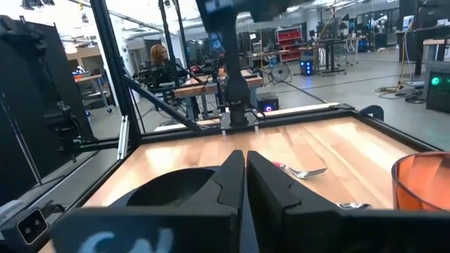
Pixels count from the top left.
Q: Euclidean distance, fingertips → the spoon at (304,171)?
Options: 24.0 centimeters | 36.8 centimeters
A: 36.8 centimeters
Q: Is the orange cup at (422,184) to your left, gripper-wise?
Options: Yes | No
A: No
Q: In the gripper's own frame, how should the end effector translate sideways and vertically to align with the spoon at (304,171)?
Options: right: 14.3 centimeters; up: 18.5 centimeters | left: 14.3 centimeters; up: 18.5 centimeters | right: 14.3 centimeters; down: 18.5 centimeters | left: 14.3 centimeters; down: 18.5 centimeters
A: right: 14.3 centimeters; down: 18.5 centimeters
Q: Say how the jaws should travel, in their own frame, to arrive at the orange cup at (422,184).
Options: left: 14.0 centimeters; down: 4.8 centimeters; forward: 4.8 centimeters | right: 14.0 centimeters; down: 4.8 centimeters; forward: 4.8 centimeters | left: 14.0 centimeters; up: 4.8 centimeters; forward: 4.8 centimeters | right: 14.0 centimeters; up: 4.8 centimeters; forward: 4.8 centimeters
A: right: 14.0 centimeters; down: 4.8 centimeters; forward: 4.8 centimeters
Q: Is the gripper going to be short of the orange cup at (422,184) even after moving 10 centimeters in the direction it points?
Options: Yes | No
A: No
